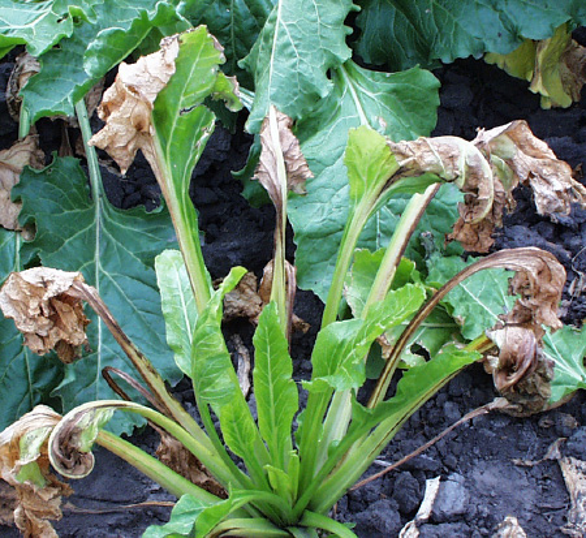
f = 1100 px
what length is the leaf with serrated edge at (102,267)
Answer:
about 0.210 m
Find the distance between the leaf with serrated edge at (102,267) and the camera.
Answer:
about 0.825 m
